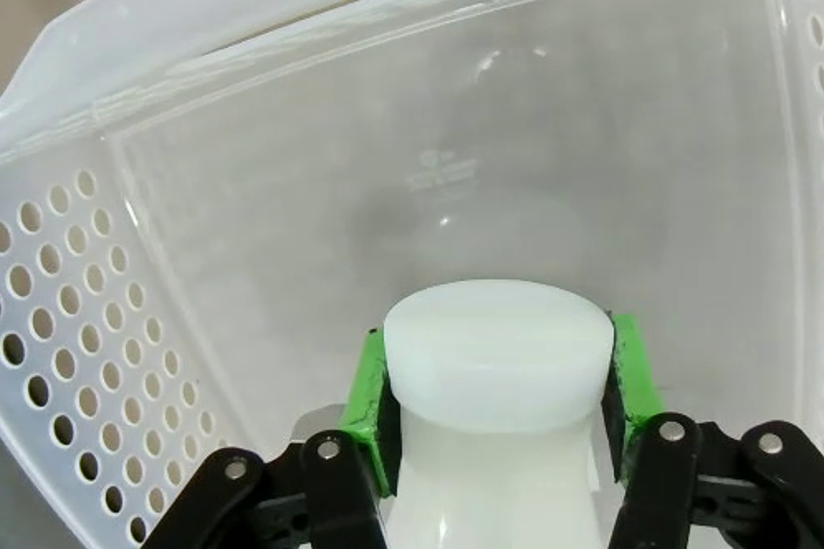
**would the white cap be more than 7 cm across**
No.

